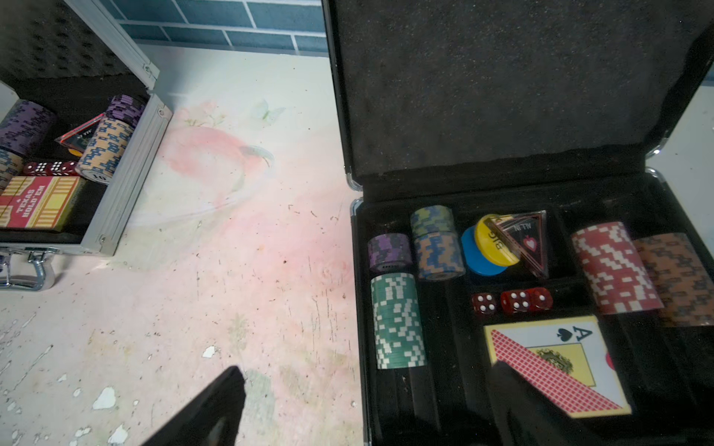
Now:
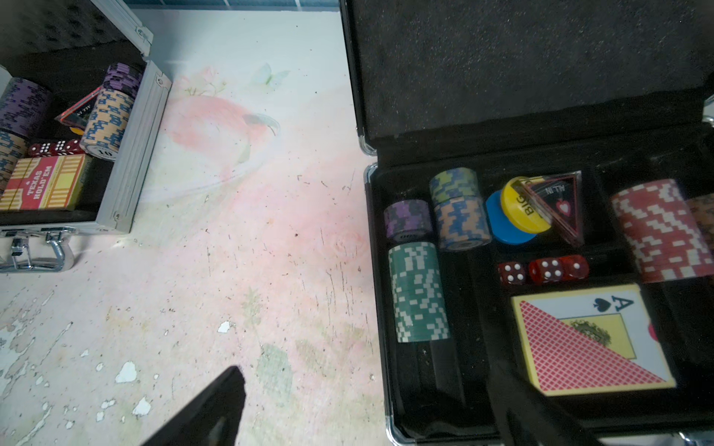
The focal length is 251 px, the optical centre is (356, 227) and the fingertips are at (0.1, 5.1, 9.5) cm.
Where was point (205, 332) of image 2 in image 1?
[189, 357]
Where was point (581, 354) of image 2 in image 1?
[546, 381]
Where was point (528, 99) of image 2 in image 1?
[496, 147]
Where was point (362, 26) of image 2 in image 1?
[351, 82]
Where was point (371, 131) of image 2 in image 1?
[358, 169]
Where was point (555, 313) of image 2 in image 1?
[523, 342]
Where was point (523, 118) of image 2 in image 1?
[493, 163]
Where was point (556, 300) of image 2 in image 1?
[524, 330]
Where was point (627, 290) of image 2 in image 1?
[587, 321]
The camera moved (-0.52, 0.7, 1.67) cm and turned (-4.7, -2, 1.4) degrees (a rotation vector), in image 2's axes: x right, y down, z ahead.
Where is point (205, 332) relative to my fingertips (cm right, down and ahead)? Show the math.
Same point in image 1: (189, 357)
Lens distortion: small
Without the rotation = (189, 357) rotated by (4.7, 2, -1.4) degrees = (210, 333)
Parallax in x = 210 - 205 = 5 px, too small to triangulate
Depth by eye: about 24.3 cm
Right of the camera: about -14.7 cm
Down from the camera: about 9.6 cm
Offset = (right, down, depth) - fingertips = (-14.7, 9.6, 24.3) - (0.1, 5.1, 9.5) = (-14.8, 4.5, 14.8) cm
Between the fingers? no
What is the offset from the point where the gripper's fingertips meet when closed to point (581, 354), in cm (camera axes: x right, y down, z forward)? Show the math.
Same point in image 1: (546, 381)
Lens distortion: small
Without the rotation = (546, 381) rotated by (4.7, 2, -1.4) degrees = (555, 353)
Parallax in x = 555 - 581 = -26 px
Pixels from centre = 555 - 356 = 199 px
Depth = (focal length * move right - pixels from centre * move ahead) / parallax = (251 * (-0.52) - 199 * 1.67) / (-26) = (-130.52 - 332.33) / (-26) = -462.85 / (-26) = 17.8 cm
Right of the camera: about 16.0 cm
Down from the camera: about 8.4 cm
Offset = (right, down, depth) - fingertips = (16.0, 8.4, 17.8) - (0.1, 5.1, 9.5) = (15.9, 3.3, 8.3) cm
Between the fingers? no
